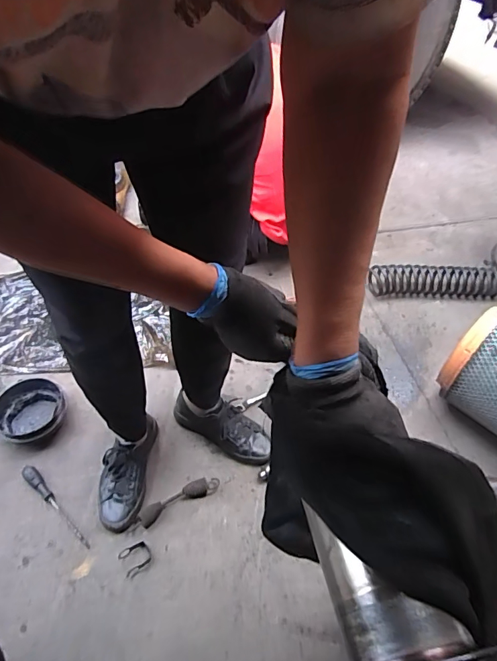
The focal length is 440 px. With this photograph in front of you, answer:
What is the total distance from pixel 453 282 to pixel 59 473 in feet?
4.12

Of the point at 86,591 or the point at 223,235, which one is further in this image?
the point at 86,591

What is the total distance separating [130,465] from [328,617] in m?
0.46

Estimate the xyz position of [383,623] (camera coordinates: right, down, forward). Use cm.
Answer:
(9.2, 20.1, 31.5)

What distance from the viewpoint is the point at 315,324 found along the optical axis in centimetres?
35.6

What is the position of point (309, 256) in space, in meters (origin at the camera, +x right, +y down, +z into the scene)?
(0.048, -0.059, 0.351)

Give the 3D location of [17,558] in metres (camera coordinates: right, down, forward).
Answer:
(-0.446, 0.440, 0.851)

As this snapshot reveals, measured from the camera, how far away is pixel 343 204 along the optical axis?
0.33 meters

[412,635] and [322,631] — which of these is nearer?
[412,635]

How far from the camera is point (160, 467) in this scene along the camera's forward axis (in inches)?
39.67

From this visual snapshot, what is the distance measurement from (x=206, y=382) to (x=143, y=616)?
0.44m

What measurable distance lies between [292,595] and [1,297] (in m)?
1.15

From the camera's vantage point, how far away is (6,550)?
0.86m

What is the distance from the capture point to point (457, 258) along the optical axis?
1.61m

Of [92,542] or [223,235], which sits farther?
[92,542]

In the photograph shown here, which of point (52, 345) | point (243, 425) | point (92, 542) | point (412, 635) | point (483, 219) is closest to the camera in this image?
point (412, 635)

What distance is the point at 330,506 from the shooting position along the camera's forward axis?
33.8 cm

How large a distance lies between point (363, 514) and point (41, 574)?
765 millimetres

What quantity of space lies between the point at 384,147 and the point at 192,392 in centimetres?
75.3

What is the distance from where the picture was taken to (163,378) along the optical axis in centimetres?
116.3

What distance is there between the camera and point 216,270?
41.1 cm

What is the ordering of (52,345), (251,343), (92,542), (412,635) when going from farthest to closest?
(52,345), (92,542), (251,343), (412,635)

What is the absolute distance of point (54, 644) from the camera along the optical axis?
770mm
